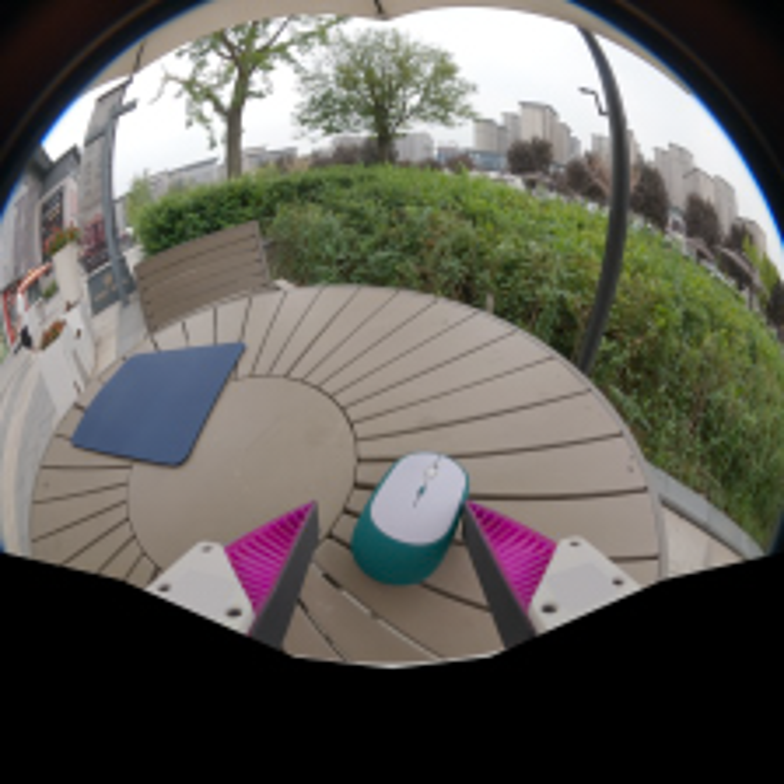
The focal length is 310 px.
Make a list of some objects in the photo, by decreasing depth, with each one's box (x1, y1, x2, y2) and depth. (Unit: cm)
brown slatted chair: [136, 220, 273, 332], 74.7 cm
blue mouse pad: [74, 343, 245, 466], 28.4 cm

